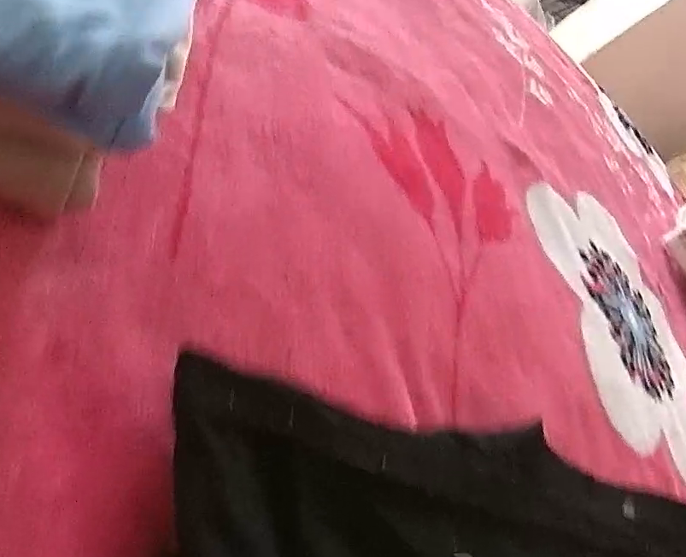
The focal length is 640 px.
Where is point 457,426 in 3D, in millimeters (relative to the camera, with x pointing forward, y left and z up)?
(236, -44, -55)

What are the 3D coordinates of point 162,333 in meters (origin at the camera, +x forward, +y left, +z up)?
(0.172, 0.050, -0.014)

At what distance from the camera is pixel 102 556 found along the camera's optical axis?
0.417 ft

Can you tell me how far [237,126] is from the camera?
24.6 centimetres

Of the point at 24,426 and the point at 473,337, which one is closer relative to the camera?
the point at 24,426

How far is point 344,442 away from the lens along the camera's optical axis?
0.559 feet

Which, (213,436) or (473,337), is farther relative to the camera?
(473,337)

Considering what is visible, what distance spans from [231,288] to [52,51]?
10.4cm

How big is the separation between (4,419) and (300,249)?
0.408 feet

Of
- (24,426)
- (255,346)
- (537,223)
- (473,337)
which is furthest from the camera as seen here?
(537,223)

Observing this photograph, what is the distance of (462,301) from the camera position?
0.933 ft

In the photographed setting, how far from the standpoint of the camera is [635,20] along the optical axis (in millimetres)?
1553

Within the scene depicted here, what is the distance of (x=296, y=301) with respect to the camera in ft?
0.70

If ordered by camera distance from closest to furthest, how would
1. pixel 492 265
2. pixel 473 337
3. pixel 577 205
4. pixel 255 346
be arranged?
pixel 255 346, pixel 473 337, pixel 492 265, pixel 577 205

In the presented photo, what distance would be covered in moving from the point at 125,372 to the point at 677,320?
0.55m

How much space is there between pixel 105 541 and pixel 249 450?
43 millimetres

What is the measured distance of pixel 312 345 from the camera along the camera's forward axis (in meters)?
0.21

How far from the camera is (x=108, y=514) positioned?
0.439ft

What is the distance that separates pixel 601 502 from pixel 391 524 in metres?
0.15

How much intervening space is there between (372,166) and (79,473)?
0.661ft

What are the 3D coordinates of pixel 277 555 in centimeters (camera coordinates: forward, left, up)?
(14.4, 1.6, -6.7)

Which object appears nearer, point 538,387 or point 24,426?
point 24,426

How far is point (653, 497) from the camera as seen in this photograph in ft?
1.01
